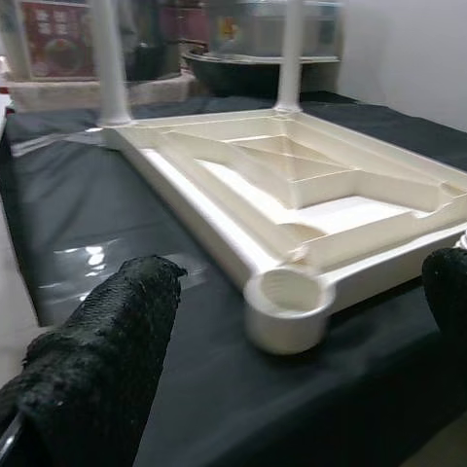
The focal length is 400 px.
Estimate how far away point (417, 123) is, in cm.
91.5
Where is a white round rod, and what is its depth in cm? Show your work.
Location: (106, 36)
Edges: (95, 63), (122, 61)
Span in pixels = √((122 - 95)² + (63 - 61)²) = 27 px
True span ≈ 3.9 cm
Depth = focal length × true span / span in pixels = 400 × 3.9 / 27 = 57.8 cm
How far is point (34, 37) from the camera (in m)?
1.050
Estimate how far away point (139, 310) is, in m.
0.076
